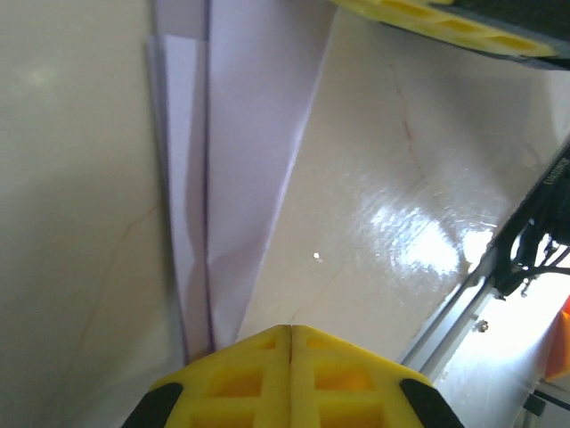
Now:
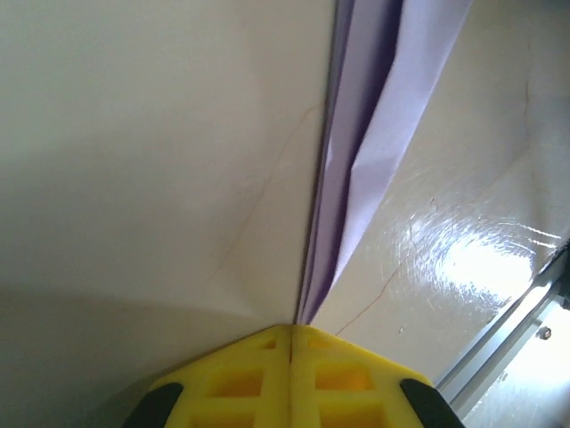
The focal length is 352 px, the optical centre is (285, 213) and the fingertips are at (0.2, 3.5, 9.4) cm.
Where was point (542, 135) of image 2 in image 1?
[439, 162]
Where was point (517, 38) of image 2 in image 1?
[382, 88]
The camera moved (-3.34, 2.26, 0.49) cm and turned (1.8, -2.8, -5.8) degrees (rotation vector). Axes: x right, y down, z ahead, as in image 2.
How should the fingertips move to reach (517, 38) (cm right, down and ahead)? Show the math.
Same point in image 1: (382, 88)
Lens distortion: small
Without the rotation = (382, 88) rotated by (-1.8, 2.8, 5.8) degrees = (411, 110)
Shift in x = 411 − 517 = -106 px
Pixels from centre = 411 − 285 = 126 px
Depth = (focal length × move right − pixels from centre × move ahead) ÷ shift = (352 × (-3.34) − 126 × 0.49) ÷ (-106) = (-1175.68 − 61.74) ÷ (-106) = -1237.42 ÷ (-106) = 11.7 cm
Right of the camera = (x − centre x) × depth ÷ focal length = (517 − 285) × 11.7 ÷ 352 = 7.7 cm
Down from the camera = (y − centre y) × depth ÷ focal length = (38 − 213) × 11.7 ÷ 352 = -5.8 cm
Offset = (right, down, depth) − fingertips = (7.7, -5.8, 11.7) − (0.2, 3.5, 9.4) = (7.5, -9.3, 2.3) cm
Between the fingers? no
